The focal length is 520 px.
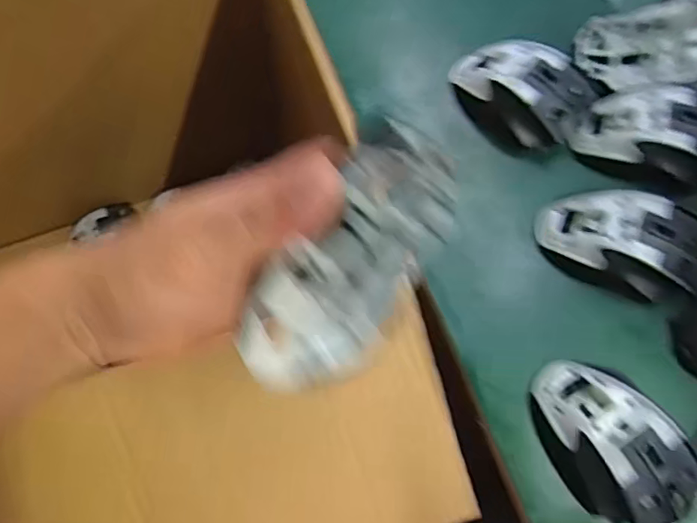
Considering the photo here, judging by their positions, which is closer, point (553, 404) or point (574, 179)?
point (553, 404)

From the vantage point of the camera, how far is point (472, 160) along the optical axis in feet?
1.490

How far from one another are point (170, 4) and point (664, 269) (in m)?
0.485

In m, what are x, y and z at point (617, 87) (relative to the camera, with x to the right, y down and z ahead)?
(0.209, -0.136, 0.447)

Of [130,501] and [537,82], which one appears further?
[537,82]

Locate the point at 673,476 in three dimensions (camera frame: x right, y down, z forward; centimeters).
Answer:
(20.3, 13.7, 34.2)

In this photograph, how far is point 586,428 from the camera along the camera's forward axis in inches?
13.79

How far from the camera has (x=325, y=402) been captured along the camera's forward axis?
336 mm

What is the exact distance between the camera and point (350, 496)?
343 mm

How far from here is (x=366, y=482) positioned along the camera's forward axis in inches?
13.49

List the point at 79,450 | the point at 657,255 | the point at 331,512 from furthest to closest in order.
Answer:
the point at 657,255 → the point at 331,512 → the point at 79,450

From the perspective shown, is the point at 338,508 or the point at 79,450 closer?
the point at 79,450

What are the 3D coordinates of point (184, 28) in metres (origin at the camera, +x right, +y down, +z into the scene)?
(-0.172, -0.238, 0.543)

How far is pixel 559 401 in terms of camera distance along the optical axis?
370mm

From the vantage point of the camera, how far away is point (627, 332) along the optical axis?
408 mm

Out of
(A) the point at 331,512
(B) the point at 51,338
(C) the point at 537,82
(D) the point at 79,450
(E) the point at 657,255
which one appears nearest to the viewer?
(B) the point at 51,338

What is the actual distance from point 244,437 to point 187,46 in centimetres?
43.6

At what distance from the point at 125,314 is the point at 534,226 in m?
0.328

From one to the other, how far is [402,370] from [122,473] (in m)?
0.191

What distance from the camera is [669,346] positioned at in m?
0.403

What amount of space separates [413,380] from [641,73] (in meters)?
0.321

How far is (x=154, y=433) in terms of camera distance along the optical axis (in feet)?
1.024
